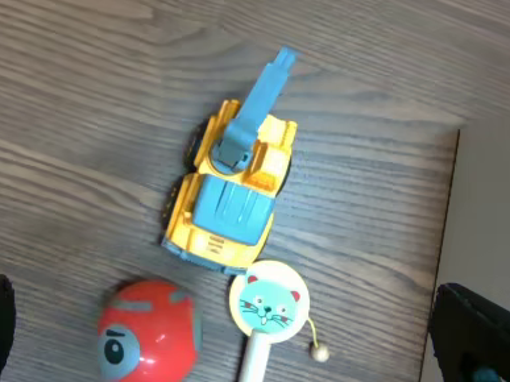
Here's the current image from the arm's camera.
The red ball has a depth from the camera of 22.0 cm.
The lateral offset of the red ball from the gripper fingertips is 3.9 cm left.
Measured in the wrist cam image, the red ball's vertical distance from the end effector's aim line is 10.7 cm down.
